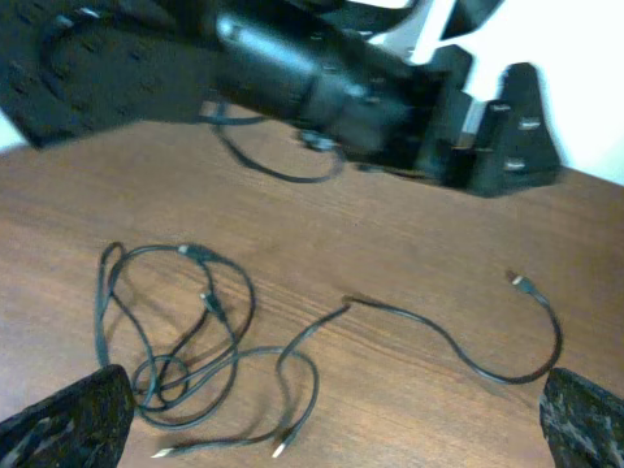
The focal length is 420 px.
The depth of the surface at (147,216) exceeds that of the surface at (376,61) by 39.3cm.
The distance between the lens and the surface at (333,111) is 20.0cm.
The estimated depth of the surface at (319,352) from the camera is 51.9cm.
